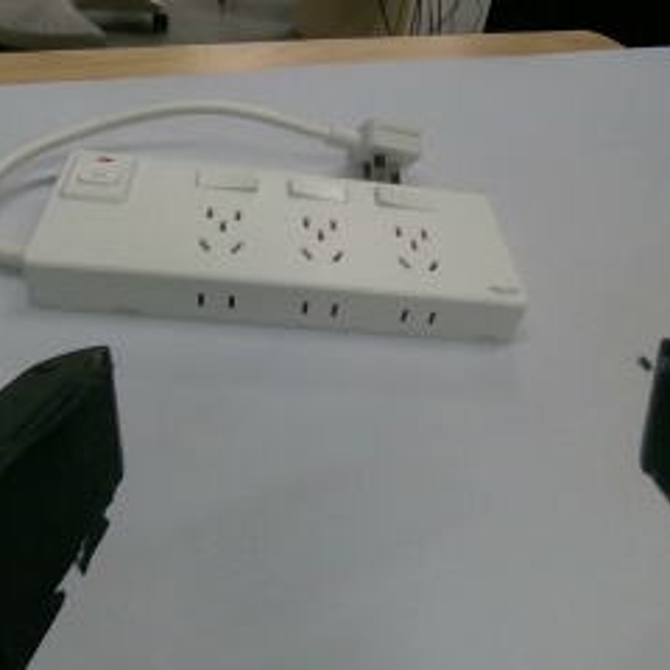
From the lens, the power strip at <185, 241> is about 25.9 centimetres away.
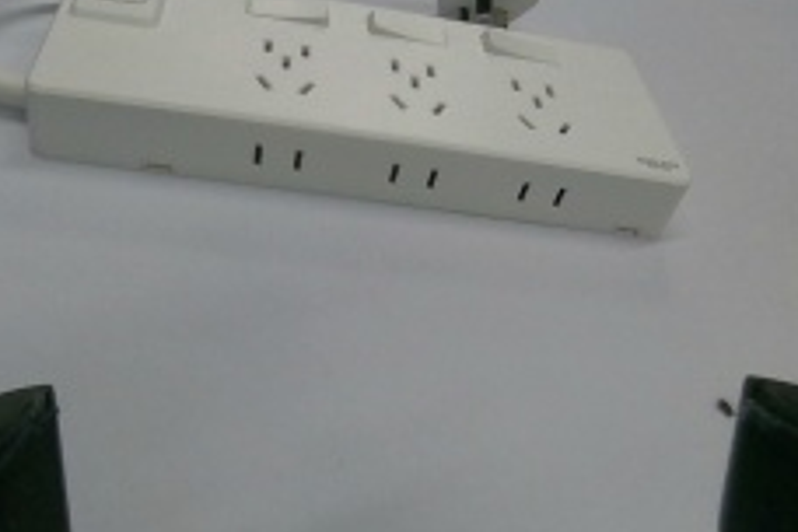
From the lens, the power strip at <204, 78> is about 23.9 centimetres away.
